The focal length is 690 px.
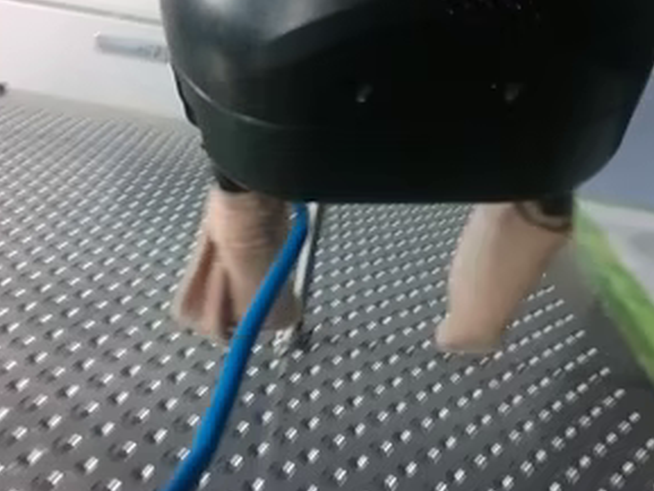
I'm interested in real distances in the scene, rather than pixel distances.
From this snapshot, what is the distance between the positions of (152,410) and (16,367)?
0.062 metres

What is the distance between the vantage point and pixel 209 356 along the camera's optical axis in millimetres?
321

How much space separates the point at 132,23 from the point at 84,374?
0.912 meters

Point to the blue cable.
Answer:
[234,367]

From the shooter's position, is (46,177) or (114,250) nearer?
(114,250)

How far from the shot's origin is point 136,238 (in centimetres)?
42.7

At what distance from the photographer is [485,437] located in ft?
0.980

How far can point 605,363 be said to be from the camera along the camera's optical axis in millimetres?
382

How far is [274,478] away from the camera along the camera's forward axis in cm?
25.4

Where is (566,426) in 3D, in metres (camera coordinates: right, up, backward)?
(0.112, -0.085, -0.318)

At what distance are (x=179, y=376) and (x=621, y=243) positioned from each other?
0.428 m

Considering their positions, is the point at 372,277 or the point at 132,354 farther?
the point at 372,277

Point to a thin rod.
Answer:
(308,272)

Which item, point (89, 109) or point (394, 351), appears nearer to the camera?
point (394, 351)

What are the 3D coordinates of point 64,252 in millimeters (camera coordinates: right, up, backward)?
(-149, -4, -393)

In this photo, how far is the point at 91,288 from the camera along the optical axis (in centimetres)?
36.0

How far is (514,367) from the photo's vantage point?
0.363m

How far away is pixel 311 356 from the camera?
0.335 meters

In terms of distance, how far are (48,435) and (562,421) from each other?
8.85 inches
